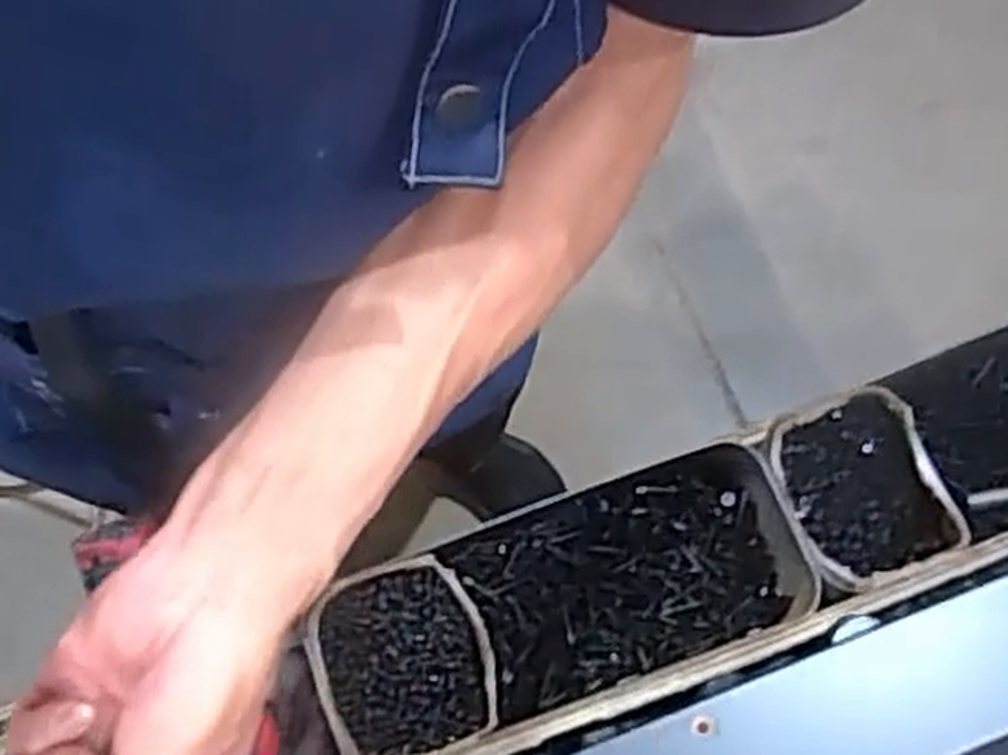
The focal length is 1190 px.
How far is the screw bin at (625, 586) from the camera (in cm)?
77.2
